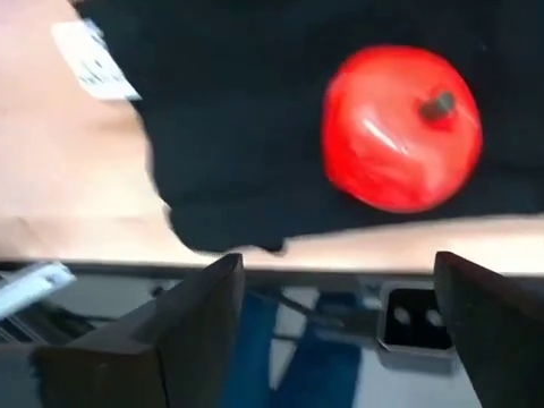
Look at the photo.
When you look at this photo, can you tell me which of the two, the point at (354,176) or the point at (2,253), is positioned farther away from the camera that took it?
Farther: the point at (2,253)

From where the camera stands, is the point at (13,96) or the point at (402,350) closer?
I'd say the point at (402,350).

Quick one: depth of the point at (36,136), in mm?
255 mm or so.

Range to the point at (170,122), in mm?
Roughly 190 mm.

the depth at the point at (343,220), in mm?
That's 182 mm.

